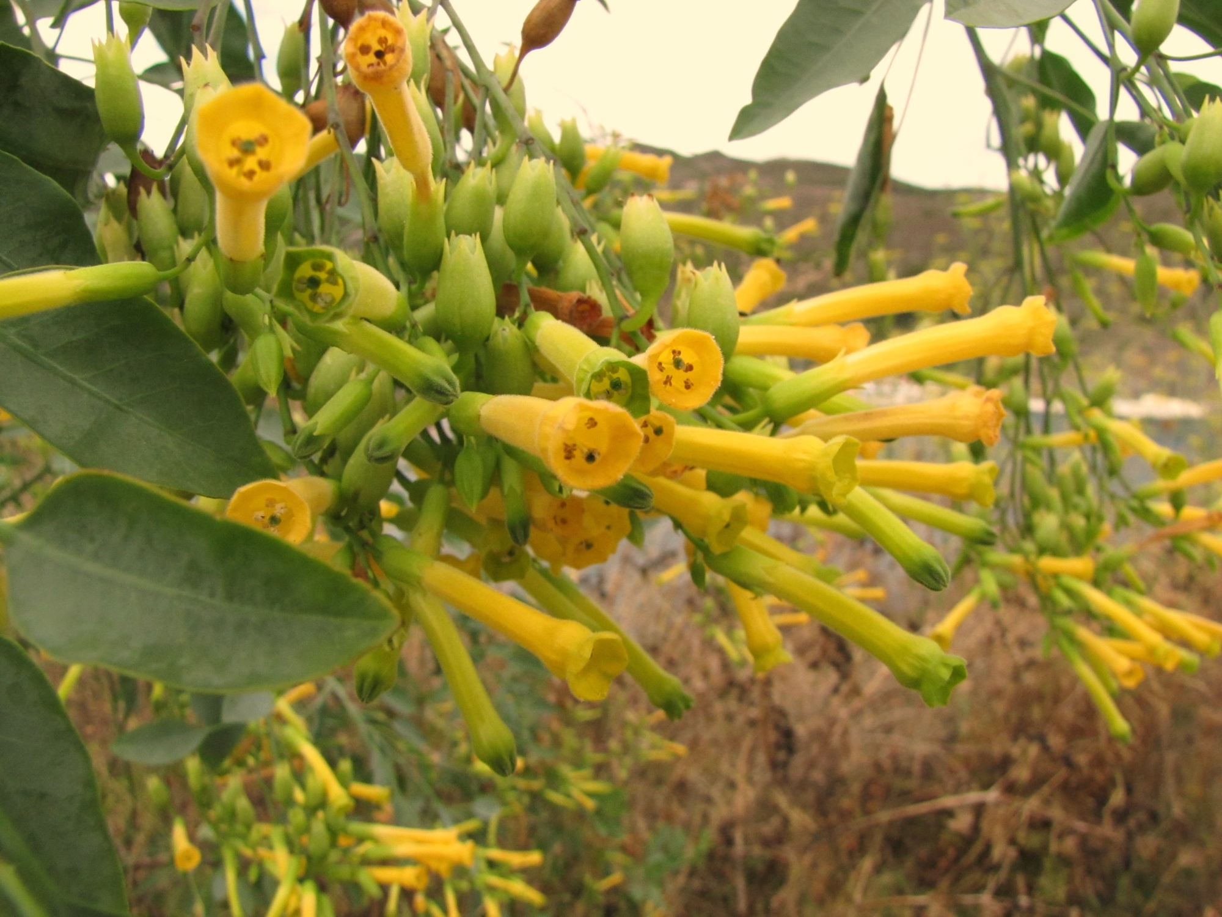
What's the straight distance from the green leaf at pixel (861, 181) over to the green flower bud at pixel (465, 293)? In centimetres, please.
Around 11.4 centimeters
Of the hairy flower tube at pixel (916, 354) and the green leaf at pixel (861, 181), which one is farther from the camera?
The green leaf
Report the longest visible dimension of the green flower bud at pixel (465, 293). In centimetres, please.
Around 1.2 centimeters
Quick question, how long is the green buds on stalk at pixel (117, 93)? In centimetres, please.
Around 1.3 centimeters
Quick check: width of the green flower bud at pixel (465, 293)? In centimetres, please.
Around 0.6 centimeters
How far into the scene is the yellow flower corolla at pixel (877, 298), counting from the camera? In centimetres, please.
Around 16.3 centimeters
